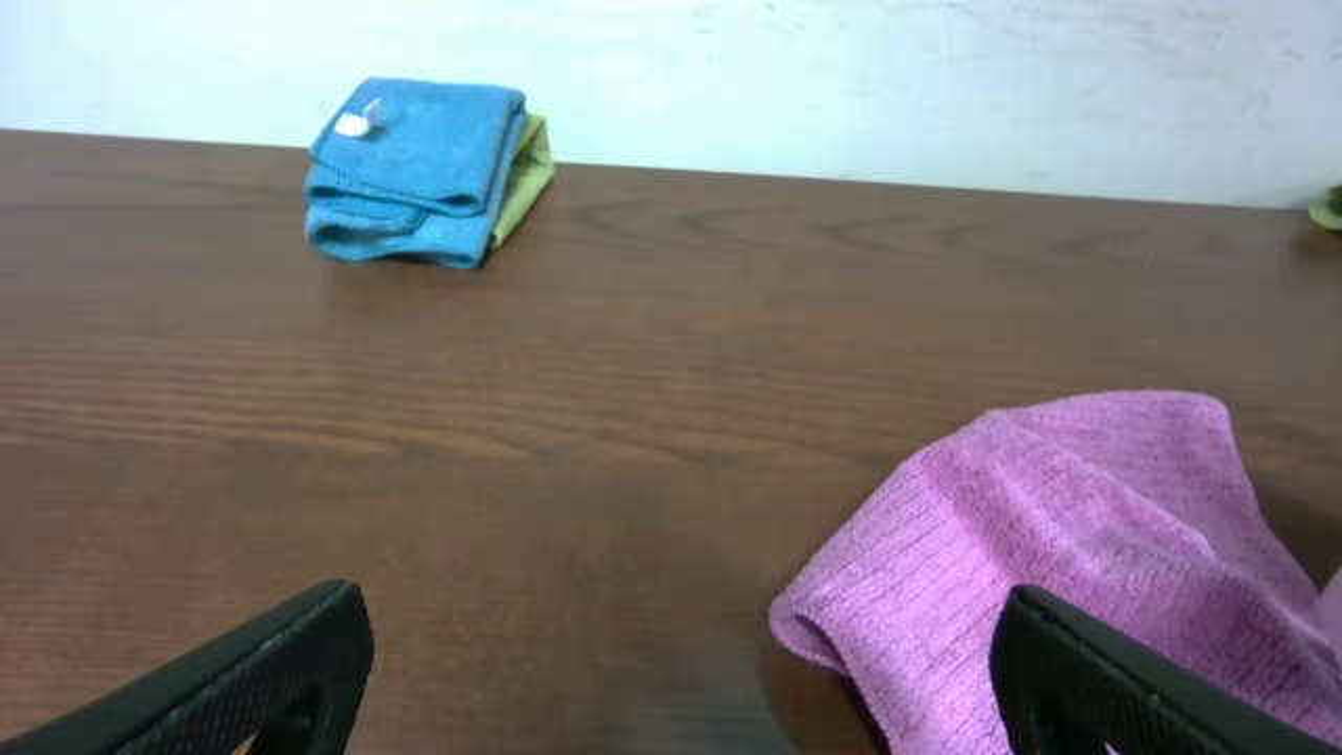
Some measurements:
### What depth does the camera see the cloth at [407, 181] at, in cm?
About 43.4 centimeters.

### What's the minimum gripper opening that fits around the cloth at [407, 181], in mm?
Approximately 119 millimeters.

